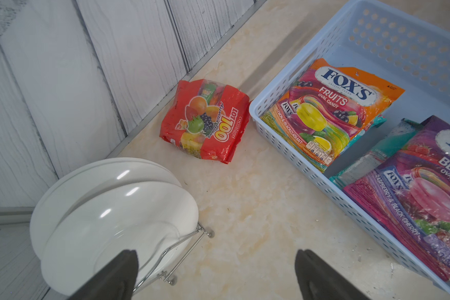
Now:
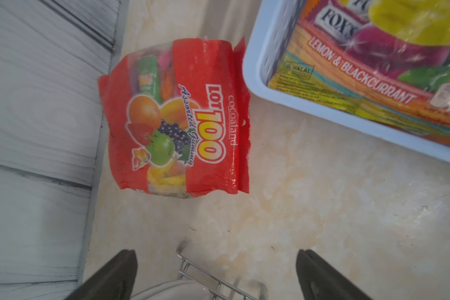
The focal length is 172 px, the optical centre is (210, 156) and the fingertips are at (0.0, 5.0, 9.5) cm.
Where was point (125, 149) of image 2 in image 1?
[176, 117]
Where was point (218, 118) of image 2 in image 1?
[231, 123]
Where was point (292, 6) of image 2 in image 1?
[276, 96]
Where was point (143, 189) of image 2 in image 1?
[176, 140]
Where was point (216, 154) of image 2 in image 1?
[223, 138]
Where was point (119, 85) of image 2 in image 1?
[192, 88]
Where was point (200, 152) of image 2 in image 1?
[216, 134]
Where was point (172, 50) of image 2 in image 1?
[224, 87]
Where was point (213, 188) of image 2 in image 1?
[214, 152]
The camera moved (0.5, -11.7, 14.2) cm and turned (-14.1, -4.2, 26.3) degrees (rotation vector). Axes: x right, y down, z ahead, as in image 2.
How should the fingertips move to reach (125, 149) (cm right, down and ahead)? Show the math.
Match in image 1: (176, 117)
Lens distortion: small
Corrected for the turn = (176, 117) rotated by (14.1, 4.2, -26.3) degrees = (162, 90)
Parallax in y = 90 - 149 = -59 px
Pixels from centre = 90 - 156 = -66 px
Depth = (focal length * move down - pixels from centre * move ahead) / parallax = (172 * (-11.7) - (-66) * 14.2) / (-59) = (-2012.4 - (-937.2)) / (-59) = -1075.2 / (-59) = 18.2 cm
Right of the camera ≈ -9.2 cm
Down from the camera ≈ -0.7 cm
Offset = (right, down, depth) - fingertips = (-9.2, -0.7, 18.2) - (0.0, 5.0, 9.5) = (-9.2, -5.7, 8.7) cm
Is that point where the fingertips would close? no
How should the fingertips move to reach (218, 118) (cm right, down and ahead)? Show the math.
Match in image 1: (231, 123)
Lens distortion: small
Corrected for the turn = (231, 123) rotated by (14.1, 4.2, -26.3) degrees = (217, 67)
Parallax in y = 67 - 118 = -51 px
Pixels from centre = 67 - 156 = -89 px
Depth = (focal length * move down - pixels from centre * move ahead) / parallax = (172 * (-11.7) - (-89) * 14.2) / (-51) = (-2012.4 - (-1263.8)) / (-51) = -748.6 / (-51) = 14.7 cm
Right of the camera = (x - centre x) * depth / focal length = (218 - 210) * 14.7 / 172 = 0.7 cm
Down from the camera = (y - centre y) * depth / focal length = (118 - 156) * 14.7 / 172 = -3.2 cm
Offset = (right, down, depth) - fingertips = (0.7, -3.2, 14.7) - (0.0, 5.0, 9.5) = (0.7, -8.2, 5.2) cm
Is that point where the fingertips would close? no
